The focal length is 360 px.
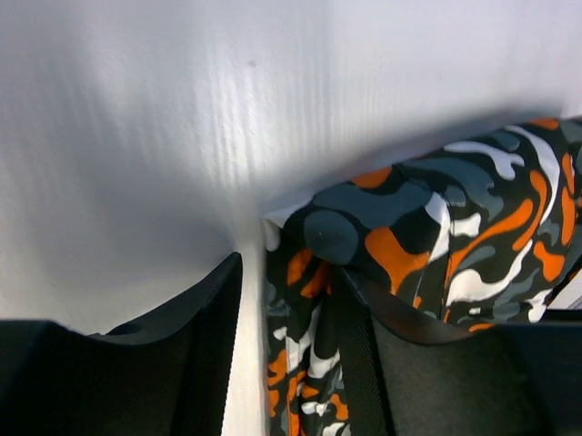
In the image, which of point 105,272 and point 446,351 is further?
point 105,272

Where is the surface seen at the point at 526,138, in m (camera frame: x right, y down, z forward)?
(0.125, -0.043, 0.188)

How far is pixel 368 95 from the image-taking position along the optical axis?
157mm

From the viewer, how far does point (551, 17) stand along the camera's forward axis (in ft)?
0.703

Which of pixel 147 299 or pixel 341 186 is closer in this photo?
pixel 147 299

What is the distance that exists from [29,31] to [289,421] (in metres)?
0.213

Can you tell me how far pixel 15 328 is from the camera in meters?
0.035

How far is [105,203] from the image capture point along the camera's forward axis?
0.373ft

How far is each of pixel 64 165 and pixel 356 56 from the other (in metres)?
0.115

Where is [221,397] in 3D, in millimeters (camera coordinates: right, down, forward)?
(-20, 51, 102)

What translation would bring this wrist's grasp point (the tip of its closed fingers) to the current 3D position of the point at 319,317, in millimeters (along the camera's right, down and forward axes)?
(18, 32, 35)

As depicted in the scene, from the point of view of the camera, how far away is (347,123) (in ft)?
0.513

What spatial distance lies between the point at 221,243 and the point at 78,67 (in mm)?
76

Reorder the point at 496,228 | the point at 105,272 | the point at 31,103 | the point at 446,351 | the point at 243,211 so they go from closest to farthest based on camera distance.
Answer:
the point at 446,351 → the point at 31,103 → the point at 105,272 → the point at 243,211 → the point at 496,228

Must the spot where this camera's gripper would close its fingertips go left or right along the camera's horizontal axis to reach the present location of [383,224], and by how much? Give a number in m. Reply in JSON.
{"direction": "right", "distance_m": 0.038}

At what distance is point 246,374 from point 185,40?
0.152 metres

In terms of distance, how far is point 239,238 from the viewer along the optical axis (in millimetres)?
147

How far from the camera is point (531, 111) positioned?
24.3 centimetres

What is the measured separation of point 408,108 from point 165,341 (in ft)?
0.513

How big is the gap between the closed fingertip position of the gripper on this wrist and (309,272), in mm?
21

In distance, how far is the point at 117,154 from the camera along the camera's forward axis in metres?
0.110

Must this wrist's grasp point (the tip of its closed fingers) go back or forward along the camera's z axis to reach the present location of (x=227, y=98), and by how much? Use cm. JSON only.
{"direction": "back", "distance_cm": 2.6}

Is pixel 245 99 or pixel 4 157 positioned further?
pixel 245 99

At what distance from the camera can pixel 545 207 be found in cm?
18.6

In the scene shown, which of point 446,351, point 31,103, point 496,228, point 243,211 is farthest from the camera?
point 496,228

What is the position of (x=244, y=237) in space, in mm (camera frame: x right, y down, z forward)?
(-20, 7, 148)

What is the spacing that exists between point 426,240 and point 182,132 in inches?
3.84
